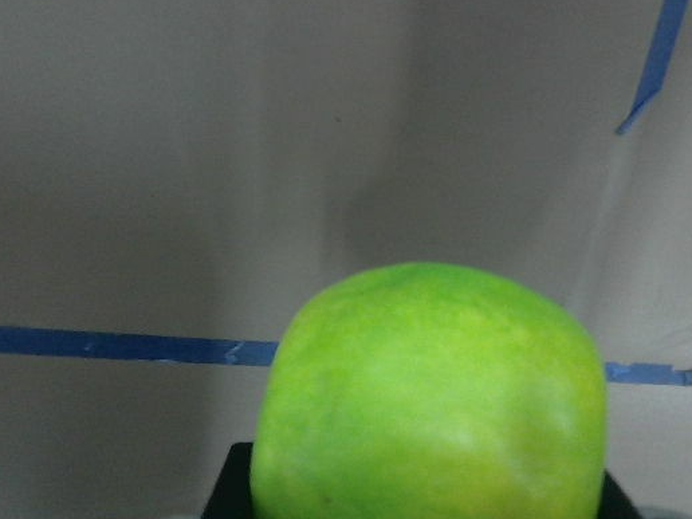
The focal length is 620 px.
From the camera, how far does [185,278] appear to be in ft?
0.64

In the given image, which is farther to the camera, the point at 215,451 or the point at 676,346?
the point at 676,346

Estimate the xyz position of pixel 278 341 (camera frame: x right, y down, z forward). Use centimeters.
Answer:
(-2.2, 2.7, 20.8)

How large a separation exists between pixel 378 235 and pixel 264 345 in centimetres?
5.2

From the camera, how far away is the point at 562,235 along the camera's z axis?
0.23m

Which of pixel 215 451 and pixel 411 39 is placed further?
pixel 215 451

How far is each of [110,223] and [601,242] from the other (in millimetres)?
171

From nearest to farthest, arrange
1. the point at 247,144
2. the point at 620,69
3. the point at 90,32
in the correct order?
the point at 90,32 → the point at 247,144 → the point at 620,69

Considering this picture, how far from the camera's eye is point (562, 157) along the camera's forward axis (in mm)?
216

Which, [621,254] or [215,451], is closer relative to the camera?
[215,451]

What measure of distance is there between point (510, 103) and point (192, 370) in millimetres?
136

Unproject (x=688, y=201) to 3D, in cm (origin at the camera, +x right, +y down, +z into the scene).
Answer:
(13.2, -2.2, 23.7)

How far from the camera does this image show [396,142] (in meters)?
0.20

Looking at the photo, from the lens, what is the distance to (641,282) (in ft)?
0.80

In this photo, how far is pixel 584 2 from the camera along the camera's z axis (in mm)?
199

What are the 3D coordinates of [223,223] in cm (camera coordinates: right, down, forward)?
(-3.7, -1.1, 19.1)

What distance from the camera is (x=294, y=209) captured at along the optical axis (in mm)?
194

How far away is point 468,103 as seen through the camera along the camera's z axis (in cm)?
20.0

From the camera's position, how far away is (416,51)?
189mm

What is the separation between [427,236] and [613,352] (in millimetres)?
100

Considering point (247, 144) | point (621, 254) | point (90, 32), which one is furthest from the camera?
point (621, 254)

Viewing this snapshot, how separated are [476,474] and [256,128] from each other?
0.11 m

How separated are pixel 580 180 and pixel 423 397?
4.44 inches
